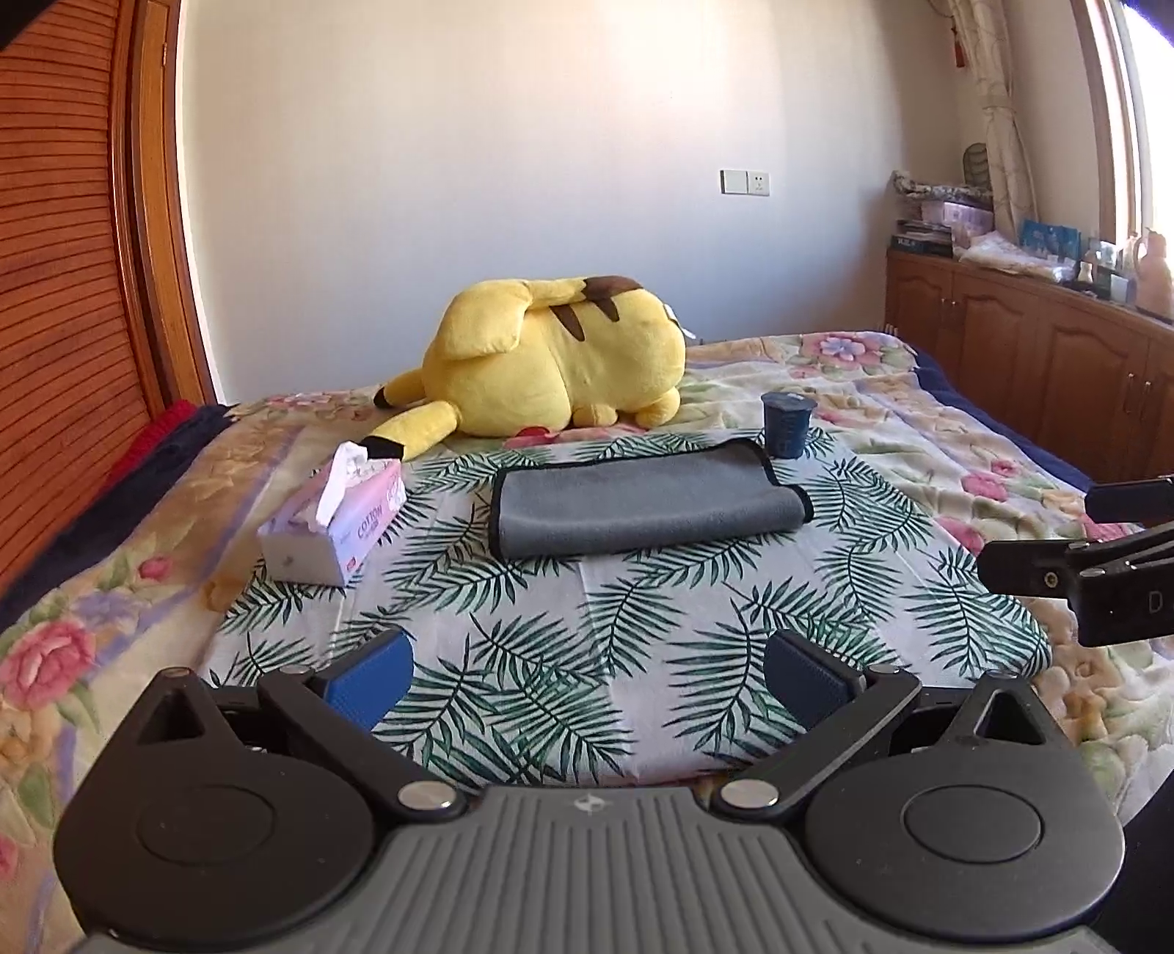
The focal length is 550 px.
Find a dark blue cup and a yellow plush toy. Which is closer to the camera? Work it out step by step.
Dark blue cup: at (789, 412), depth ≈ 59.7 cm
Yellow plush toy: at (515, 356), depth ≈ 72.3 cm
Compare the depths: 59.7 < 72.3
Closer: dark blue cup
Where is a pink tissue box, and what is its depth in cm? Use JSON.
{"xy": [299, 555], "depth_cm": 43.2}
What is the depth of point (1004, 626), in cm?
34.4
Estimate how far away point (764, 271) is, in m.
1.697
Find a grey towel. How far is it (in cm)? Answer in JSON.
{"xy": [723, 492], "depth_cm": 54.1}
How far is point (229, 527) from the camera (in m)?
0.547
